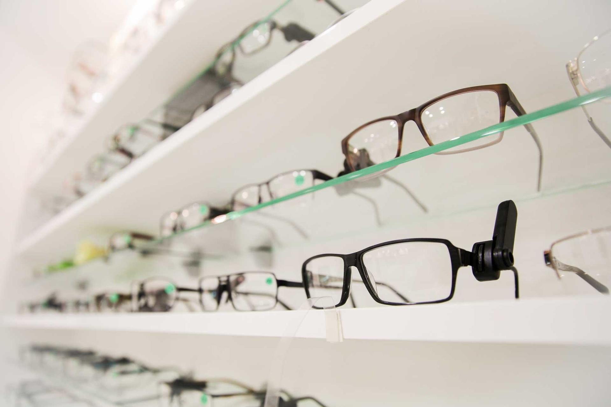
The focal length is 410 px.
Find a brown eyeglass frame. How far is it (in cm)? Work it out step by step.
Pixel: (417, 118)
Edges: (341, 140), (525, 113)
Span in the image = sqrt((525 - 341)^2 + (140 - 113)^2) = 186 px
True span ≈ 13.3 cm
Depth = focal length * true span / span in the image = 410 * 13.3 / 186 = 29.3 cm
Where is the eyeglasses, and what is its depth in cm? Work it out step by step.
Pixel: (413, 266)
Edges: (304, 285), (512, 248)
Span in the image = sqrt((512 - 304)^2 + (285 - 248)^2) = 211 px
True span ≈ 15.3 cm
Depth = focal length * true span / span in the image = 410 * 15.3 / 211 = 29.7 cm
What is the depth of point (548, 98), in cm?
34.2
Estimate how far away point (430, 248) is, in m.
0.288
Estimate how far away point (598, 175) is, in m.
0.313
